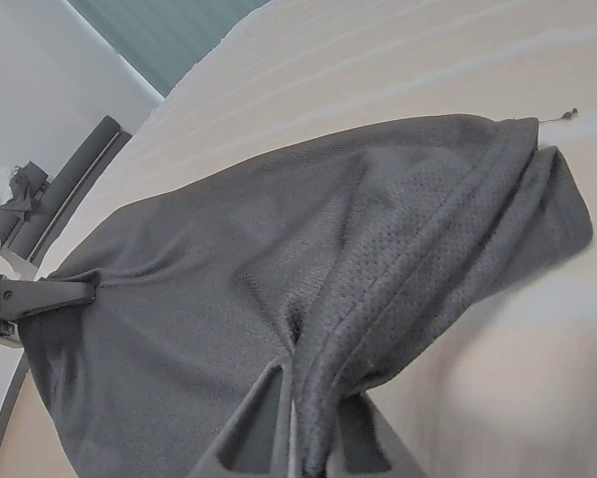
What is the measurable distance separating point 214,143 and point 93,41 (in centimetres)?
244.5

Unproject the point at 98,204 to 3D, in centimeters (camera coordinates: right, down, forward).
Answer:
(-44.4, -6.7, 58.6)

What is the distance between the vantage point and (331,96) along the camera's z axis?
235 millimetres

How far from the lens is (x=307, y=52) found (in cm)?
33.5

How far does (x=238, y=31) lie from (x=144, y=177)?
84.3 centimetres

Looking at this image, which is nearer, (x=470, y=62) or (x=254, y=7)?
(x=470, y=62)

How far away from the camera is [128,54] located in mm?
1900

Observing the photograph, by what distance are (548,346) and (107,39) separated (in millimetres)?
2814

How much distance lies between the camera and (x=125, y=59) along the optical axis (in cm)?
193.6

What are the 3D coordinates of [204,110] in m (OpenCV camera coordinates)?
(-0.161, -0.216, 0.467)

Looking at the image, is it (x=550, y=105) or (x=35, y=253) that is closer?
(x=550, y=105)

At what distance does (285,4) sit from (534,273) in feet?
3.161

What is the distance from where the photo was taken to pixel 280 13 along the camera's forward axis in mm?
682

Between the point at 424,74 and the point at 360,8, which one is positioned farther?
the point at 360,8

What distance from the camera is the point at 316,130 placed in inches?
8.56

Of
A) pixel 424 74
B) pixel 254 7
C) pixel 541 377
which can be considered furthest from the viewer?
pixel 254 7

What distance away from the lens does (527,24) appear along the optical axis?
140 millimetres

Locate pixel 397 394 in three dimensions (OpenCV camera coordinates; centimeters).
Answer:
(3.3, 5.4, 9.5)

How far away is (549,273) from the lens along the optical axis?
0.083 metres

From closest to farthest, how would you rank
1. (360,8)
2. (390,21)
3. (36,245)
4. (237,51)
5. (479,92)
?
(479,92) → (390,21) → (360,8) → (237,51) → (36,245)

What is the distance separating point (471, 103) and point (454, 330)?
12.1 centimetres

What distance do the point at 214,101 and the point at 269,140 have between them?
0.284m

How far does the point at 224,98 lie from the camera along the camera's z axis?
435 mm
